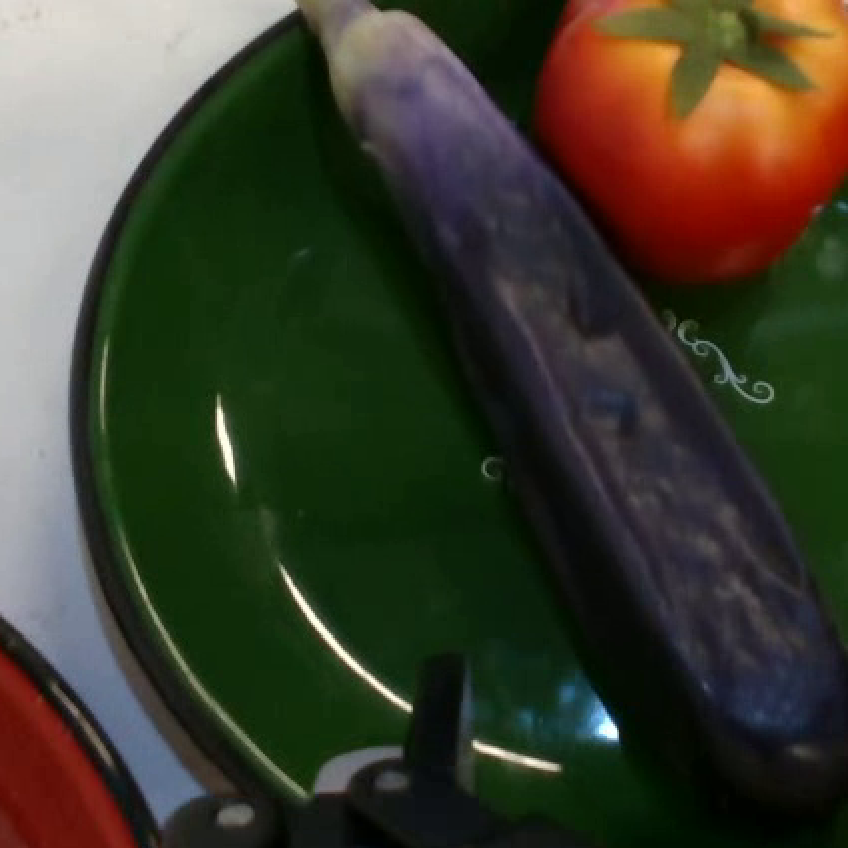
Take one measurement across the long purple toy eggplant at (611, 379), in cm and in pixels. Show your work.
True span ~ 4.2 cm
Edge pixels: (495, 435), (676, 349)
Span in pixels = sqrt((676 - 495)**2 + (435 - 349)**2) = 200 px
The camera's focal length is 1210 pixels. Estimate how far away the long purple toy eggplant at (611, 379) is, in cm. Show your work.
Distance from the camera = focal length * true span / span in pixels = 1210 * 4.2 / 200 = 25.4 cm
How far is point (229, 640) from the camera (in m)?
0.239
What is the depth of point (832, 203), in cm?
30.0
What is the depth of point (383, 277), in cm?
28.6
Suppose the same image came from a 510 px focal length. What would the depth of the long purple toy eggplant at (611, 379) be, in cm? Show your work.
Distance from the camera = focal length * true span / span in pixels = 510 * 4.2 / 200 = 10.7 cm
